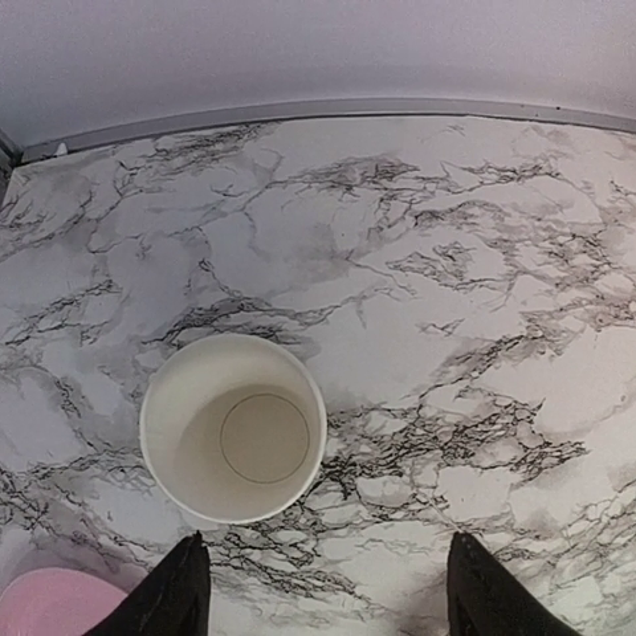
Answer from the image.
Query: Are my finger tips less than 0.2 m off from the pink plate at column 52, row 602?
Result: No
